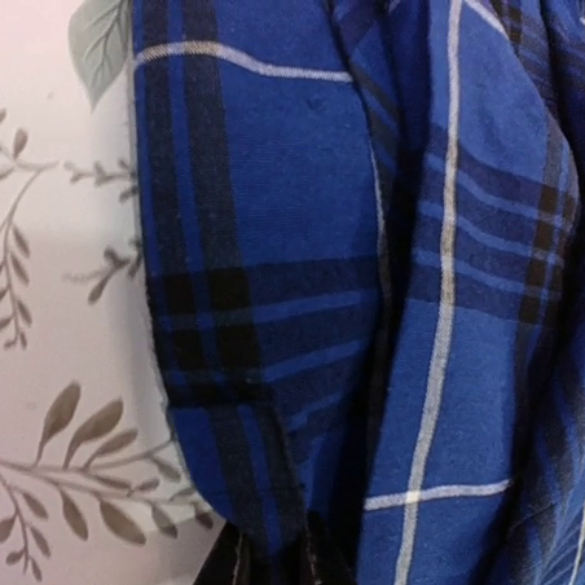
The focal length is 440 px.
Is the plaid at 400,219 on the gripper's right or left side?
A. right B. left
A
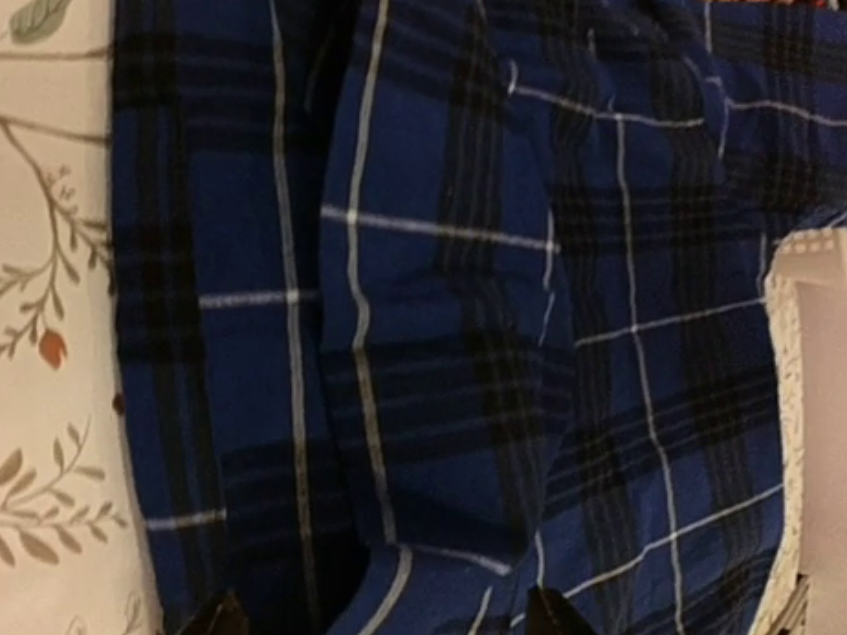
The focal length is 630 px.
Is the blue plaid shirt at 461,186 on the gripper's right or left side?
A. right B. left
A
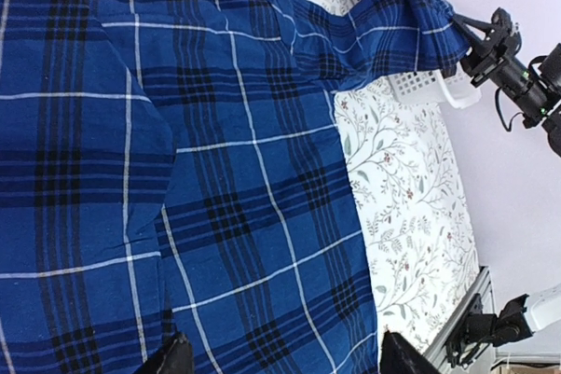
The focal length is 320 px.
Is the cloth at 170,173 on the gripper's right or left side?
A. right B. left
B
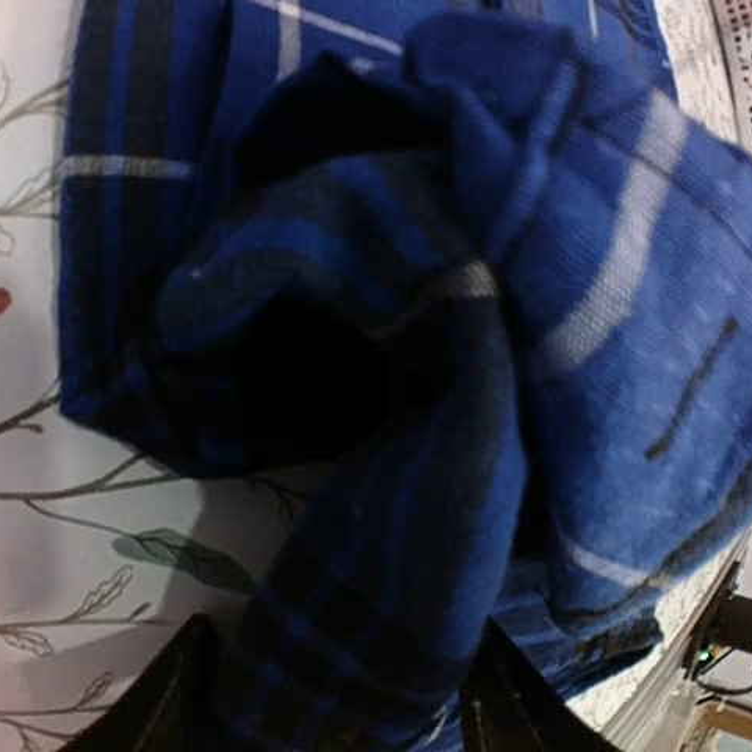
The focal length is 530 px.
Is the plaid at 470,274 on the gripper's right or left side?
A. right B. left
A
